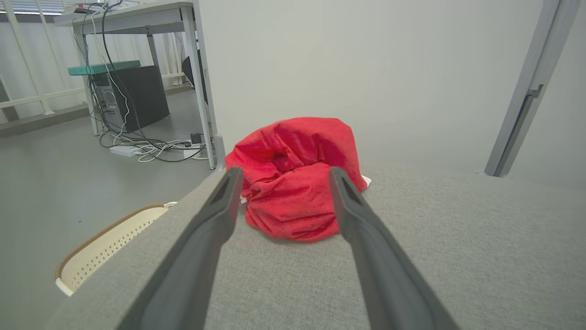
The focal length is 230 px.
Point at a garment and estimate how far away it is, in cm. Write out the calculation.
Location: (295, 176)
Opposite edges: (280, 121), (319, 240)
Apparent span = √((319 - 280)² + (240 - 121)²) = 125 px
Real span ≈ 15.1 cm
Distance from the camera = focal length · real span / apparent span = 230 · 15.1 / 125 = 27.8 cm
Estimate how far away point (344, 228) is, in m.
0.083
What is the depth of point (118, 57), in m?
2.362
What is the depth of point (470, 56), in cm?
55.3
